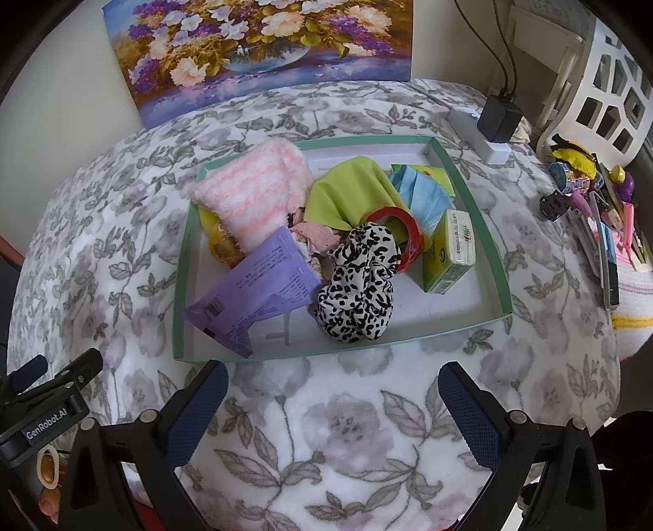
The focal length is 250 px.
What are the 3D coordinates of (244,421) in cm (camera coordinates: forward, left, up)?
(17.3, 6.9, -12.7)

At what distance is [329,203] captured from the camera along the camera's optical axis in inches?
8.49

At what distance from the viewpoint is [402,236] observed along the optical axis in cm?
20.1

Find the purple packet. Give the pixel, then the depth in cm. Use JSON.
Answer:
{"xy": [260, 286], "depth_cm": 16.9}

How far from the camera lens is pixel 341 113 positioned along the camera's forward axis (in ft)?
1.120

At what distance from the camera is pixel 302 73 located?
15.38 inches

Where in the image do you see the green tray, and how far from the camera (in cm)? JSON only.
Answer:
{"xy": [466, 197], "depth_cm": 23.1}

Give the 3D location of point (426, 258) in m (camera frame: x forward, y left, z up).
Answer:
(0.208, -0.087, 0.007)

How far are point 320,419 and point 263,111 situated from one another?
44.5 cm

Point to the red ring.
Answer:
[403,236]

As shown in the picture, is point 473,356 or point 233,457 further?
point 473,356

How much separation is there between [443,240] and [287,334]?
0.472 ft

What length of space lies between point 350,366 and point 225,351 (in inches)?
4.30

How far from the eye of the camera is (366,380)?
0.606ft

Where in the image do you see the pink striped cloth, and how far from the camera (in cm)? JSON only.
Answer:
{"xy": [252, 191], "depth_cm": 18.7}

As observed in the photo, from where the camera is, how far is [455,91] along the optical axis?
1.309 ft

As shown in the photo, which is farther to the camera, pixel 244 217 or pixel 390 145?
pixel 390 145

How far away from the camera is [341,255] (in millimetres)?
179

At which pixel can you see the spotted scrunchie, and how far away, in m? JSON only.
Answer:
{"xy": [359, 286], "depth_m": 0.166}

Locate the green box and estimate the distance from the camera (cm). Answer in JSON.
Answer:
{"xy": [448, 257], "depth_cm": 15.9}

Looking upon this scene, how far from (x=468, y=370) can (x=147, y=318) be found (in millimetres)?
321

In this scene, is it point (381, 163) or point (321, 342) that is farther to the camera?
point (381, 163)

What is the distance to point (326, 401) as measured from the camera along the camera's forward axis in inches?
7.05
